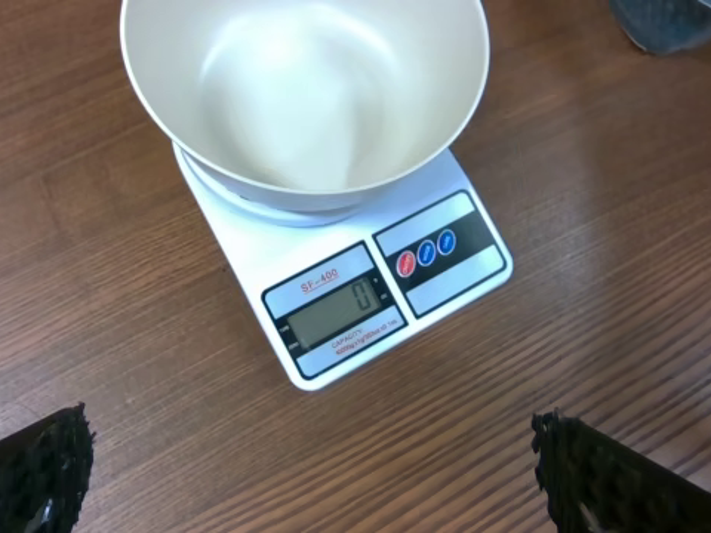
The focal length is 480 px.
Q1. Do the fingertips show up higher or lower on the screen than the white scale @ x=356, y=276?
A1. lower

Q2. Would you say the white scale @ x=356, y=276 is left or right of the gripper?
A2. right

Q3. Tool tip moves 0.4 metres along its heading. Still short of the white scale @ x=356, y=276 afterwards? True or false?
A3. false

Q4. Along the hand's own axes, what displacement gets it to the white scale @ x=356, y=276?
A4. 0.018 metres to the right, 0.053 metres down, 0.174 metres forward

